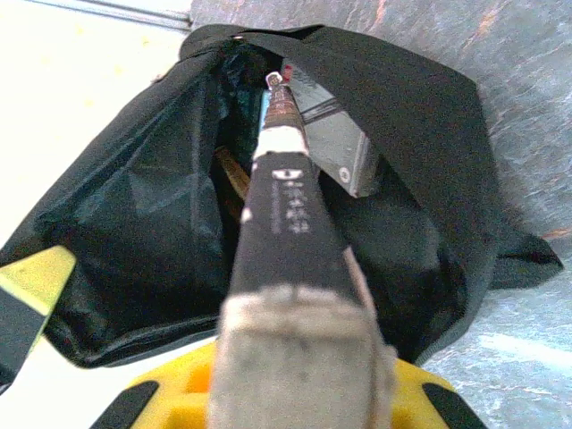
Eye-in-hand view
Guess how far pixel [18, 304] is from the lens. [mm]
189 mm, roughly.
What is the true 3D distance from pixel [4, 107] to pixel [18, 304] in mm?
587 mm
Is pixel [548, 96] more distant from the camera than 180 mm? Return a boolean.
True
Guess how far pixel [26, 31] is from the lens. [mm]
628 mm from the camera.
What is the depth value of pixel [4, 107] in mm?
602 mm or so.
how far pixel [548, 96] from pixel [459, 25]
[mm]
I get 94 mm.
